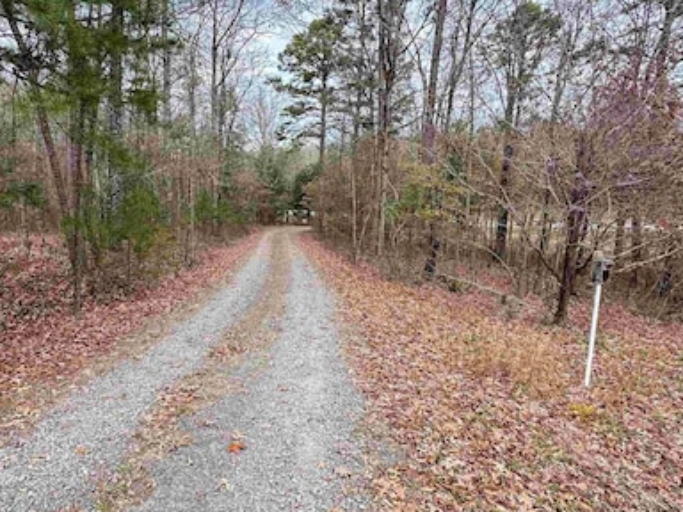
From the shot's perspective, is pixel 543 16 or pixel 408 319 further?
pixel 543 16

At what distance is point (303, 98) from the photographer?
24.8 m

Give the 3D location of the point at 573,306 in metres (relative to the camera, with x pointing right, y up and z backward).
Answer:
(5.38, -1.15, -11.57)

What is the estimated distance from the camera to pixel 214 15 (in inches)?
562

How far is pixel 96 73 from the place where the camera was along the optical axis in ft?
18.1

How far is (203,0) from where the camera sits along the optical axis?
1208cm

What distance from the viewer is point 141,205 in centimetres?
846

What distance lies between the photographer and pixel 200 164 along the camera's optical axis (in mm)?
17479

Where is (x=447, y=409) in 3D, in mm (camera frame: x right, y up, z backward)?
(1058, -1634, -5010)

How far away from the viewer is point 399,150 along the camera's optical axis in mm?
13334

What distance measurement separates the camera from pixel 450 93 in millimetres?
12735

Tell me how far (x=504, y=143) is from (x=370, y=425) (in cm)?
851

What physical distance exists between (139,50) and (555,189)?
796 cm

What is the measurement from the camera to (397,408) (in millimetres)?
4956

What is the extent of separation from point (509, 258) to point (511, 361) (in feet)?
29.5

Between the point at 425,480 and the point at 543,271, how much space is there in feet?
39.7

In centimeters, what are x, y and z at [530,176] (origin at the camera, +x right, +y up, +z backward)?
(333, 150, -854)

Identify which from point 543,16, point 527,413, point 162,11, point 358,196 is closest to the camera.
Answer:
point 527,413

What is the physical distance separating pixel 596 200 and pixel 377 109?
25.7 ft

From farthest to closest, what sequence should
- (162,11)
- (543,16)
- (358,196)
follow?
(358,196) → (543,16) → (162,11)

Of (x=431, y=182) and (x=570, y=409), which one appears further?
(x=431, y=182)

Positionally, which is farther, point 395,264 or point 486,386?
point 395,264

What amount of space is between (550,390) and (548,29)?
10.5 m
